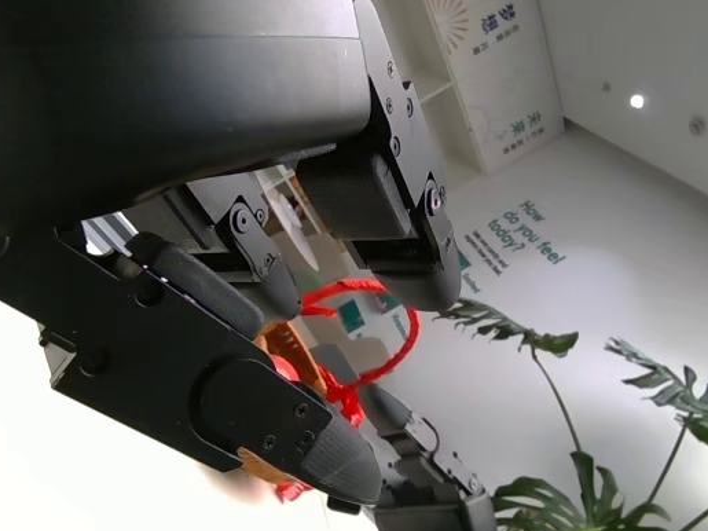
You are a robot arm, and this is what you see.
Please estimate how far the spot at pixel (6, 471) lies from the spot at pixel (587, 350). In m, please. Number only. 3.06
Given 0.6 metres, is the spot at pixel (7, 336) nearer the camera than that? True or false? True
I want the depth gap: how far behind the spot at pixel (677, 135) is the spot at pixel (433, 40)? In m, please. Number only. 0.54
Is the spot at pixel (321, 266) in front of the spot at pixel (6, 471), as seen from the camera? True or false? False
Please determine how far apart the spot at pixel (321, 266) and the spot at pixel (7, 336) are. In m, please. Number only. 3.26
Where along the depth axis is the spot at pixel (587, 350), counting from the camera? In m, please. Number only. 2.95
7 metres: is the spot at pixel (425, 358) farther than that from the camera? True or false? False
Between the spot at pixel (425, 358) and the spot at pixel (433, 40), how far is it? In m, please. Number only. 2.13
